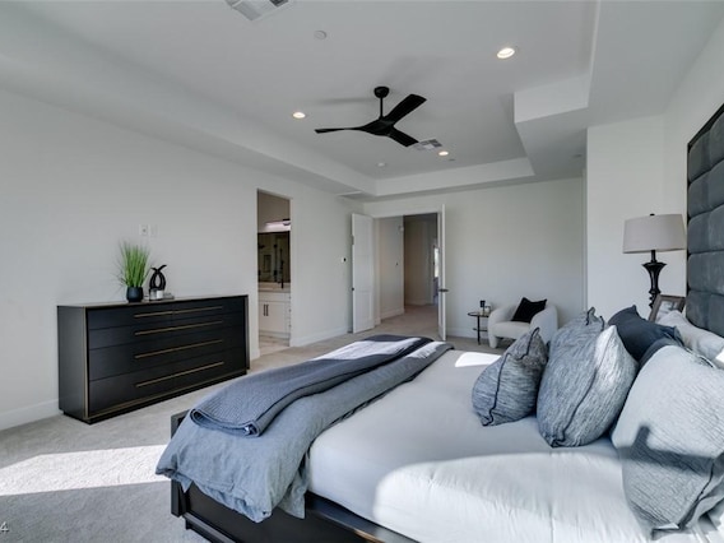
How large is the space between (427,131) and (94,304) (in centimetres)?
382

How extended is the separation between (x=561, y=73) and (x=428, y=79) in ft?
3.53

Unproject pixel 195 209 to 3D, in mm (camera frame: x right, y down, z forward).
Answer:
(-1871, -694, 4091)

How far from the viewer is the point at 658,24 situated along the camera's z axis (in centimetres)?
216

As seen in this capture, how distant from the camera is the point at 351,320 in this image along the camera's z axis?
6.91 m

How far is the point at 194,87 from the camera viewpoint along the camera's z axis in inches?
127

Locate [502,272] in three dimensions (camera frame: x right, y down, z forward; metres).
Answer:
(2.31, 0.01, 6.30)

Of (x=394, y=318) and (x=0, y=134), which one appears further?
(x=394, y=318)

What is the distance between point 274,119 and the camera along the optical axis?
3.95 meters

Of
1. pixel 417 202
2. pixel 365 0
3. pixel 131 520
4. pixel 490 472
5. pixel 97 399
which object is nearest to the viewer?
pixel 490 472

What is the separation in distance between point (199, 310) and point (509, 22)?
3444 mm

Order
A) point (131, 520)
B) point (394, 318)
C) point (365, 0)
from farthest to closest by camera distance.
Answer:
point (394, 318)
point (365, 0)
point (131, 520)

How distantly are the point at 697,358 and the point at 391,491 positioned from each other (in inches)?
38.9

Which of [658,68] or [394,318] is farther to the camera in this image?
[394,318]

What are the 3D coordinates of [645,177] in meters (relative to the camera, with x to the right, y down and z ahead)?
(2.50, -0.83, 3.43)

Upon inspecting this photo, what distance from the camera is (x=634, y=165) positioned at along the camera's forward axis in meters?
3.48

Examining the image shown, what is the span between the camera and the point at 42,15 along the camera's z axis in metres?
2.29

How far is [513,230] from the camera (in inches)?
244

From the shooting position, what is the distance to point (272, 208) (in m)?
7.19

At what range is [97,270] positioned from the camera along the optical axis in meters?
3.20

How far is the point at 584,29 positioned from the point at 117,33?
125 inches

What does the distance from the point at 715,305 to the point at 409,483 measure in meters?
1.86
